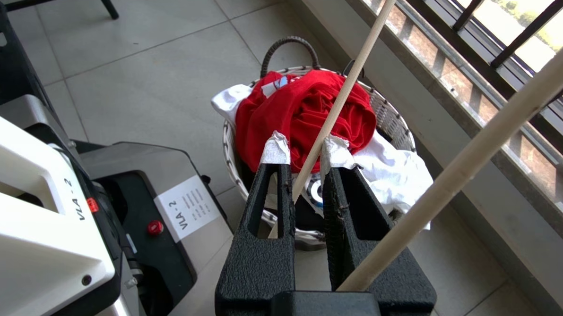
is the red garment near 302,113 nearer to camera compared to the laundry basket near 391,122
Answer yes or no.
yes

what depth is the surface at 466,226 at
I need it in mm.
879 millimeters

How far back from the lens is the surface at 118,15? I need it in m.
1.116 meters

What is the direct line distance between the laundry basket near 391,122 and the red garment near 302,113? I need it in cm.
21.7 centimeters

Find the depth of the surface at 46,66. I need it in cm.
101.2 centimeters

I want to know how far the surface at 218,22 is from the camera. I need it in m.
1.120 meters

